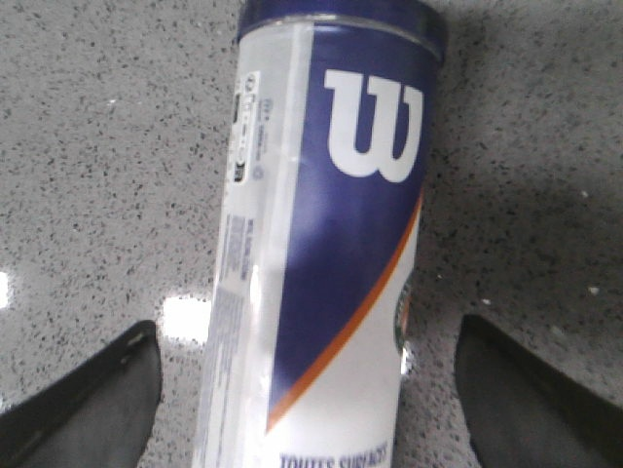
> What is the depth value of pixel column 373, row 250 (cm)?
I'd say 15 centimeters.
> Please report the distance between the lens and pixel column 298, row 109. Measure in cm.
About 15 centimeters from the camera.
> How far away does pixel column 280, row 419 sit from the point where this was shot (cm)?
About 15 centimeters.
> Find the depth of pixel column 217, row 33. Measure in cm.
23 centimeters, roughly.
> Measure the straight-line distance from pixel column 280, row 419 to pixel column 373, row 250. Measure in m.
Looks like 0.06 meters.
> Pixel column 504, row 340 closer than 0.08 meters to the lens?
No
